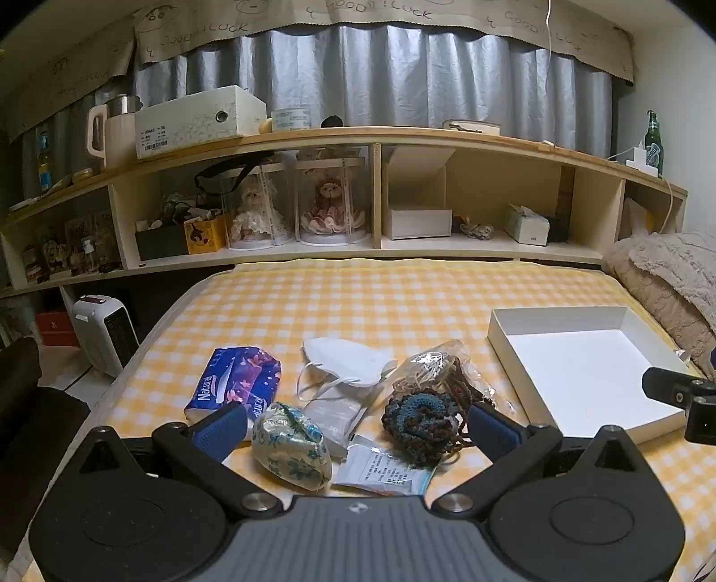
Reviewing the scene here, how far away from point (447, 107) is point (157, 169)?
84.8 centimetres

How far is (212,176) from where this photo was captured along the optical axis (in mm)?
706

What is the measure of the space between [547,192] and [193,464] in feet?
3.82

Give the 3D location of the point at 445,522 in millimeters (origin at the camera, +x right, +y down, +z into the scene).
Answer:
(17, 37, 54)

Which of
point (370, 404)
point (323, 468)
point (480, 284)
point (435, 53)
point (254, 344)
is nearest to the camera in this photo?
point (323, 468)

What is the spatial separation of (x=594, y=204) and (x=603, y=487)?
1.08m

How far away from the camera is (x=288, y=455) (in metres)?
0.28

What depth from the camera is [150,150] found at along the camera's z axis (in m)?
0.57

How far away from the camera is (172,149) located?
581 mm

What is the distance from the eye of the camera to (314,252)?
30.28 inches

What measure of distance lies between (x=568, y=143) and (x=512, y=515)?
124.4cm

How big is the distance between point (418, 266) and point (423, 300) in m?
0.14

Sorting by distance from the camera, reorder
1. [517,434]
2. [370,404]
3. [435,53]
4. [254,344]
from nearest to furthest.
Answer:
[517,434]
[370,404]
[254,344]
[435,53]

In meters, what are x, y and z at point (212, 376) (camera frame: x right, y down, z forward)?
(-0.164, 0.057, 0.352)

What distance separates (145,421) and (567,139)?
133.3 cm

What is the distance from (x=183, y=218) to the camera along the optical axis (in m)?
0.79

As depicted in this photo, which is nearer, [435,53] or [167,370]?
[167,370]

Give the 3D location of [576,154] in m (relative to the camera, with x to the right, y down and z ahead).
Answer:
(0.542, -0.423, 0.610)

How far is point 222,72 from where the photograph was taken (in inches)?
30.33

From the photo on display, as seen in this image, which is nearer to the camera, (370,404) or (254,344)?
(370,404)

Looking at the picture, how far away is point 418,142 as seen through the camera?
2.079 feet

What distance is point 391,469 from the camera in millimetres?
315

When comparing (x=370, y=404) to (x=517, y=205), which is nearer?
(x=370, y=404)
